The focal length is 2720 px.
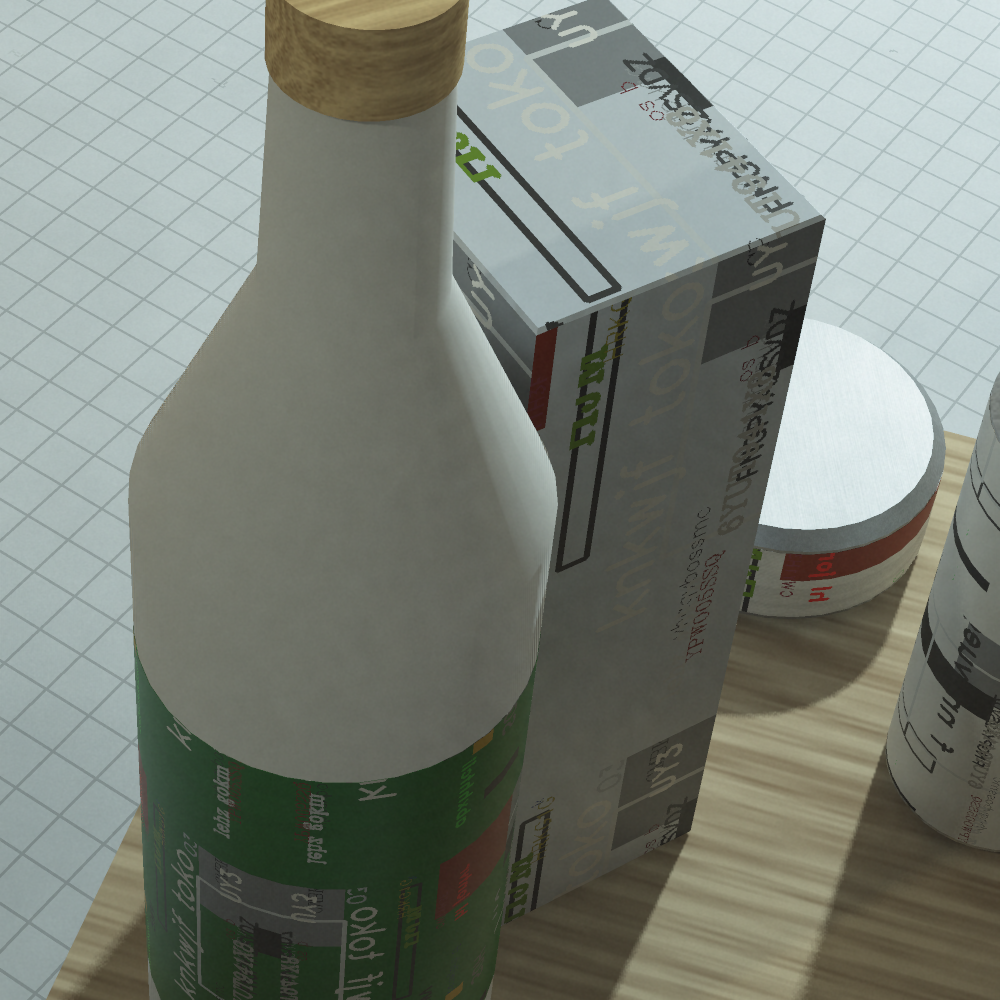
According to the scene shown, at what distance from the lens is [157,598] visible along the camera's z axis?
0.472 m

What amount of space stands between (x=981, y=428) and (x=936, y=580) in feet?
0.164

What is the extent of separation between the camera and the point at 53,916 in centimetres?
63.6

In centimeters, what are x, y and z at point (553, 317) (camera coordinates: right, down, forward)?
(1.0, -3.3, 48.9)

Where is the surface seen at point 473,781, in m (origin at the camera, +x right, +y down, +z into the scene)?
(-0.005, 0.052, 0.502)

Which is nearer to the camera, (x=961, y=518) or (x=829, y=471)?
(x=961, y=518)

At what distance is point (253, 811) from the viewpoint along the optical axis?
0.495 meters

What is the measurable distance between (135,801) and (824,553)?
0.599 ft

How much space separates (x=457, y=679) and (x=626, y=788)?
165mm

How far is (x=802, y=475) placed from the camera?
698 millimetres

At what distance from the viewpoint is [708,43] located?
868 millimetres

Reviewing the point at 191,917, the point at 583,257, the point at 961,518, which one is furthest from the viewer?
the point at 961,518

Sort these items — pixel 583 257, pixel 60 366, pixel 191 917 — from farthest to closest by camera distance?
pixel 60 366, pixel 191 917, pixel 583 257

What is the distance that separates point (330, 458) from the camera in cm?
44.2

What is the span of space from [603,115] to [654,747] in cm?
16.3

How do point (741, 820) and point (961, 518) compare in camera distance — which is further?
point (741, 820)

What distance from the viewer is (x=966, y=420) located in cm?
76.5

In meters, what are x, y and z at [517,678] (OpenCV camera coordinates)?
(0.003, 0.032, 0.493)

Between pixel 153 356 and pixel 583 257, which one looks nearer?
pixel 583 257

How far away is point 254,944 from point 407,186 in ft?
0.592

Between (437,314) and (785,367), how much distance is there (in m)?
0.123

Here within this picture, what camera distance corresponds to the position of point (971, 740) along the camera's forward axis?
2.089 feet

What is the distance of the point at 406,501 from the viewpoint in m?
0.447
